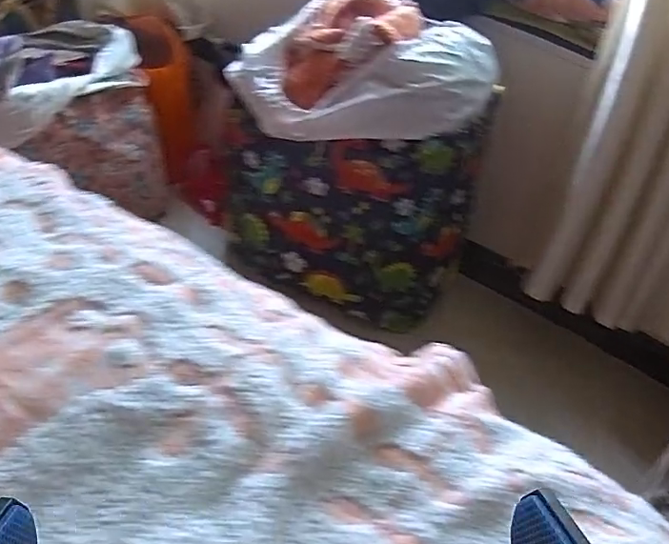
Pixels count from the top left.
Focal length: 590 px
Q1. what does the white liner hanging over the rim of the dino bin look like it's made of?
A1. thin plastic

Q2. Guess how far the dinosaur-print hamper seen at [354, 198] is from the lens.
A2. 106.1 cm

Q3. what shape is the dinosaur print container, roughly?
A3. boxy, with upright sides

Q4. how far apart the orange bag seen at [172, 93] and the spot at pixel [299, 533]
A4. 135.9 cm

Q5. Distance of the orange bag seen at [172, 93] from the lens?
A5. 139.1 cm

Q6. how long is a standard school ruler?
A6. about 30 cm

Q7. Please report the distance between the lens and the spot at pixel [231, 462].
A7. 22.3 cm

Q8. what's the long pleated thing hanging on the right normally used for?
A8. covering a window

